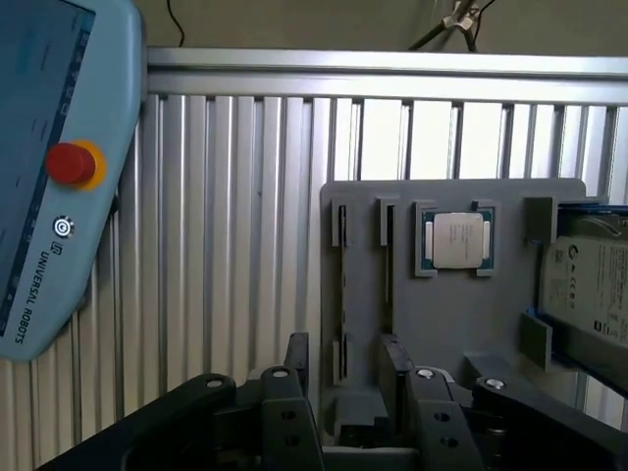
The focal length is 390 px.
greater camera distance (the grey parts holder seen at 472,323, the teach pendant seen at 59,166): grey parts holder
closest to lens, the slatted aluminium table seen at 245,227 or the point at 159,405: point at 159,405
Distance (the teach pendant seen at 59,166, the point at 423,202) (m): 0.261
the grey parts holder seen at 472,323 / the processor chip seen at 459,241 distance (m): 0.072
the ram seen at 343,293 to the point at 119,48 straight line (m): 0.242
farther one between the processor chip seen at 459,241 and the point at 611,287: processor chip seen at 459,241
